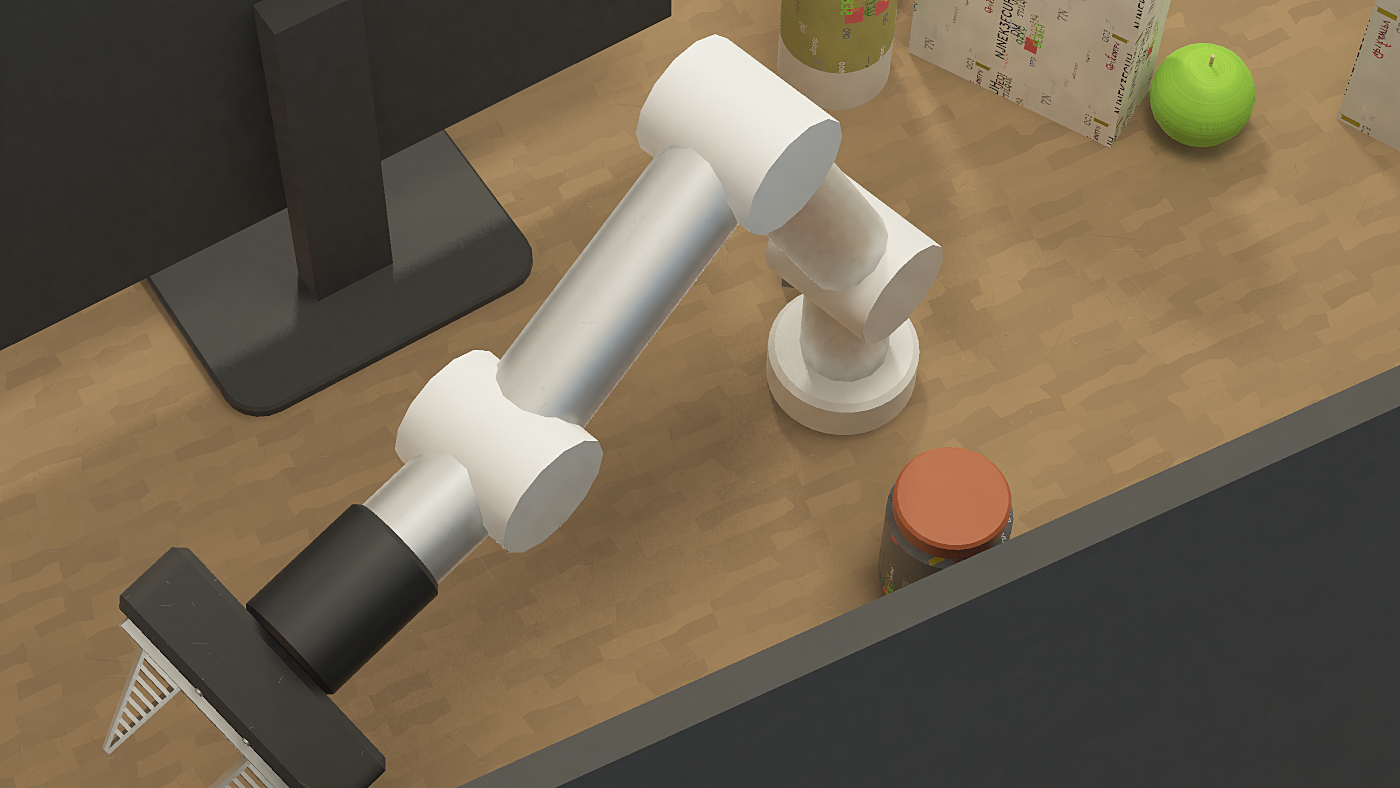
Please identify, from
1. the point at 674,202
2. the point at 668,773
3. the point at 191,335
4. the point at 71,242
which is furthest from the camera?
the point at 191,335

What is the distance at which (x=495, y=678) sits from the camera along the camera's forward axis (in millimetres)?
1770

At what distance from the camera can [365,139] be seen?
1.791 metres

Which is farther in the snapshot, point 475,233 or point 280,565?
point 475,233

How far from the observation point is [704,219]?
4.948 ft

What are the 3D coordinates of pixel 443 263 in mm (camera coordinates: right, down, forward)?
(-164, -83, 1912)

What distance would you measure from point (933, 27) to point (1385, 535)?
0.535m

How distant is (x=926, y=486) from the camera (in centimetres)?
173.4

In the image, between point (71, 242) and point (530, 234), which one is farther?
point (530, 234)

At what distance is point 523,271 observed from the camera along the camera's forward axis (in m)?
1.910

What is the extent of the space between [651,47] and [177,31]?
1.460 feet

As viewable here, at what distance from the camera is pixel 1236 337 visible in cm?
190.6

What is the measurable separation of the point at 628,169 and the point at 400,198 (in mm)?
151

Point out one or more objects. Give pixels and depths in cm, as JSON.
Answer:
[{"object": "monitor", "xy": [256, 134], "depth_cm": 177.1}]

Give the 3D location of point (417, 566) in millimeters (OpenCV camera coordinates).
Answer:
(-140, 85, 1479)

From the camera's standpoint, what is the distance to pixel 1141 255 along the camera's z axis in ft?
6.359

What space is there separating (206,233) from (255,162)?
59mm

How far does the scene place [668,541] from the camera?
71.67 inches
